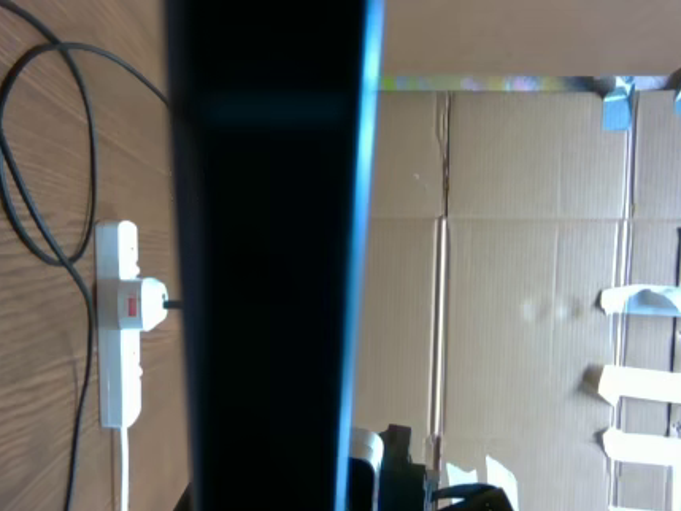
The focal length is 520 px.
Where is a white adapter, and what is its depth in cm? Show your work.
Pixel: (130, 294)
Edges: (130, 222), (130, 424)
Size in the image = 424 − 222 = 202 px
Actual size ≈ 20.5 cm
Distance from the camera = focal length × actual size ÷ size in the image = 520 × 20.5 ÷ 202 = 52.8 cm
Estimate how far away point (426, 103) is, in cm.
86.6
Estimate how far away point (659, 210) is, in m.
0.850
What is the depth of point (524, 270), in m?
0.877
